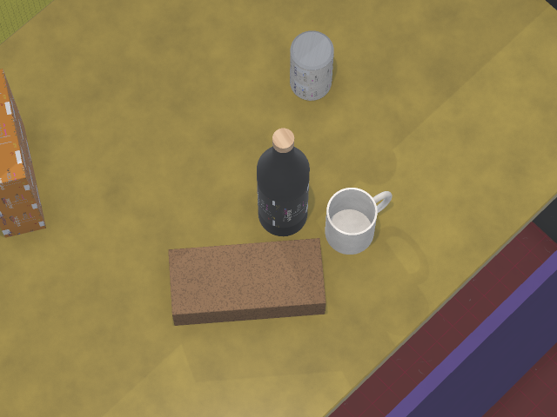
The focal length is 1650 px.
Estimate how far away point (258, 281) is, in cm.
243.4
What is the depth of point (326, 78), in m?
2.54
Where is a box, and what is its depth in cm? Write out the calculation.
Pixel: (246, 281)
Endpoints: (171, 287), (322, 276)
Size in the image = √((322 - 171)² + (287 - 276)²) = 151 px
Physical size ≈ 22.5 cm
Distance from the camera = focal length × physical size / size in the image = 1650 × 22.5 / 151 = 245.9 cm
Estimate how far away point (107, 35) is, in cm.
263.8
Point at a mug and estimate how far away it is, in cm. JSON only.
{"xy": [352, 219], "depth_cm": 252.6}
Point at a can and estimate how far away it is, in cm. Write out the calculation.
Pixel: (311, 65)
Endpoints: (290, 64), (332, 67)
Size in the image = √((332 - 290)² + (67 - 64)²) = 42 px
Physical size ≈ 6.3 cm
Distance from the camera = focal length × physical size / size in the image = 1650 × 6.3 / 42 = 247.5 cm
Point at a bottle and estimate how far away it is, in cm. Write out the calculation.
Pixel: (283, 186)
Endpoints: (257, 182), (308, 182)
Size in the image = 308 - 257 = 51 px
Physical size ≈ 7.3 cm
Distance from the camera = focal length × physical size / size in the image = 1650 × 7.3 / 51 = 236.2 cm
